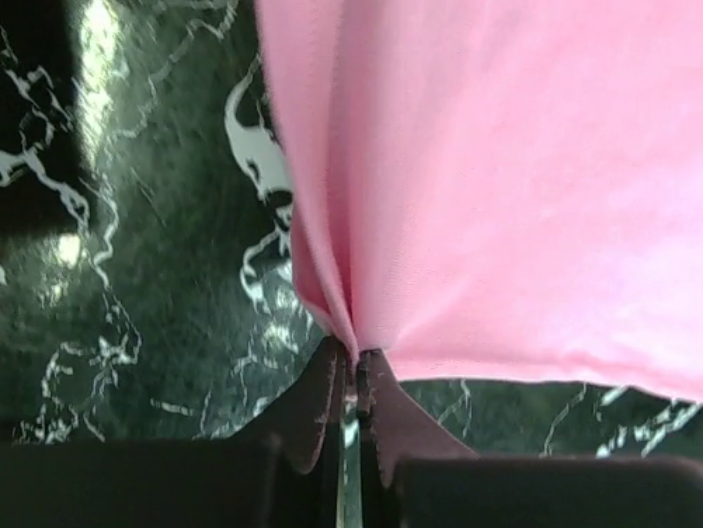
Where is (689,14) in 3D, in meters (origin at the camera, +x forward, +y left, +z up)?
(0.167, -0.103, 0.076)

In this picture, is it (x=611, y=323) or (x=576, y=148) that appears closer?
(x=576, y=148)

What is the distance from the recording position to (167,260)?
0.563ft

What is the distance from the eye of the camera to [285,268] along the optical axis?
180 mm

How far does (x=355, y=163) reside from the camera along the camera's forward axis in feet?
0.537

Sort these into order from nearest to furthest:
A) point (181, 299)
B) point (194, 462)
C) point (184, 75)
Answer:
point (194, 462) → point (184, 75) → point (181, 299)

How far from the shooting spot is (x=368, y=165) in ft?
0.539

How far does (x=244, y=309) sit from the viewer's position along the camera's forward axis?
0.600 ft

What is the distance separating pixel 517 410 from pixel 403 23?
0.510ft

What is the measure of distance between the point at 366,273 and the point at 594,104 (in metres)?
0.090

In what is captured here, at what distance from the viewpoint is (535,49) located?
0.163 meters

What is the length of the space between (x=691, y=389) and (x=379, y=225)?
6.59 inches

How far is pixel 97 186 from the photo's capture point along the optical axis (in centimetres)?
15.9

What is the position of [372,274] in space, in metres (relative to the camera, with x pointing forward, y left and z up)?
(0.175, -0.007, -0.003)

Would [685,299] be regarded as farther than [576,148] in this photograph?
Yes

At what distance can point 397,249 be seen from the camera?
0.582 feet

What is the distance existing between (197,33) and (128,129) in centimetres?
3.3

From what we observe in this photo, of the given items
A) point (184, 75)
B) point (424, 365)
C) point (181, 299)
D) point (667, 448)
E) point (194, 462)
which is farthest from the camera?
point (667, 448)

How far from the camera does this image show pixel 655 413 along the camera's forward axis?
240mm

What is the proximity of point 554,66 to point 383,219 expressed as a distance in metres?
0.069

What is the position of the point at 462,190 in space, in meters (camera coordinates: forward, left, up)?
(0.177, -0.036, 0.024)
